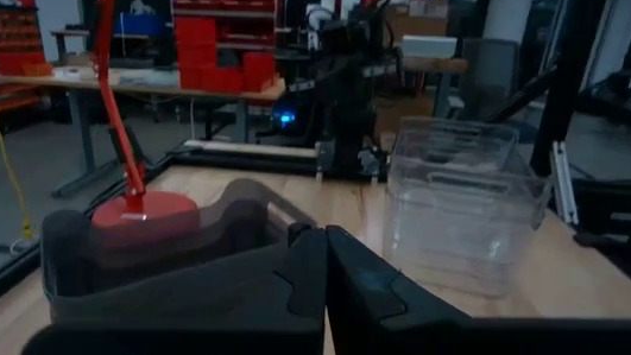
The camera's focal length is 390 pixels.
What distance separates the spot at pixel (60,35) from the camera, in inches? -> 158.3 in
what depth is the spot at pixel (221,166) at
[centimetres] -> 78.0 cm
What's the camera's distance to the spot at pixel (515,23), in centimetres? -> 435.0 cm
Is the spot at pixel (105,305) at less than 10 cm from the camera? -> no
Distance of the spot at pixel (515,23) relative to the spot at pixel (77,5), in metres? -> 4.891 m
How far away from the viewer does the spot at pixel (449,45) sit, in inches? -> 84.5 in
